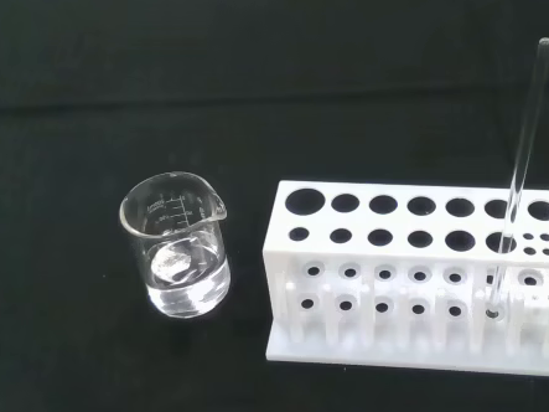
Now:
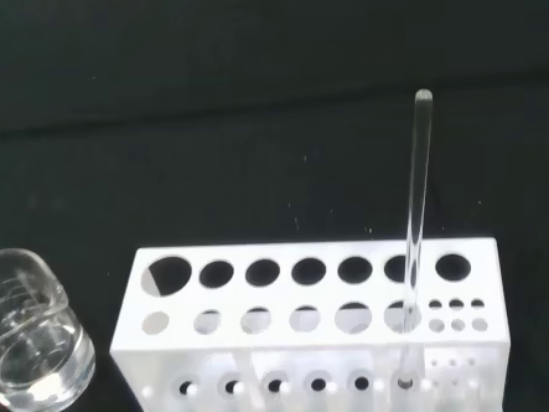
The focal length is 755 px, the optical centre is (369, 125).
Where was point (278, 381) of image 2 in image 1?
[383, 305]
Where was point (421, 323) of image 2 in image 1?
[517, 248]
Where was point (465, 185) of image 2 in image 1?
[542, 168]
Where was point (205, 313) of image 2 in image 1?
[337, 230]
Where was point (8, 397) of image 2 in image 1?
[160, 294]
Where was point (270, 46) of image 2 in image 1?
[370, 49]
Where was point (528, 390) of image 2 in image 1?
out of view
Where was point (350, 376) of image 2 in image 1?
[445, 305]
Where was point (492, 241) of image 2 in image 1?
out of view
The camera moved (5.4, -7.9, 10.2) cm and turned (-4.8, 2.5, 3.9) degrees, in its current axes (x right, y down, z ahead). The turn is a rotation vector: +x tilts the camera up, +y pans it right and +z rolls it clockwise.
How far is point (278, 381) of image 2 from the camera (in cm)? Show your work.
In image 1: (383, 305)
Lens distortion: small
With the camera's turn undone = (383, 305) rotated by (4.8, -2.5, -3.9) degrees = (360, 239)
Parallax in y = 239 - 381 = -142 px
Pixels from centre = 239 - 125 = 114 px
Depth = (focal length * move down - pixels from centre * move ahead) / parallax = (755 * (-7.9) - 114 * 10.2) / (-142) = (-5964.5 - 1162.8) / (-142) = -7127.3 / (-142) = 50.2 cm
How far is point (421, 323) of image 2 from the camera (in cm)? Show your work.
In image 1: (517, 248)
Lens distortion: small
With the camera's turn undone = (517, 248) rotated by (4.8, -2.5, -3.9) degrees = (488, 174)
Parallax in y = 174 - 323 = -149 px
Pixels from centre = 174 - 125 = 49 px
Depth = (focal length * move down - pixels from centre * move ahead) / parallax = (755 * (-7.9) - 49 * 10.2) / (-149) = (-5964.5 - 499.8) / (-149) = -6464.3 / (-149) = 43.4 cm
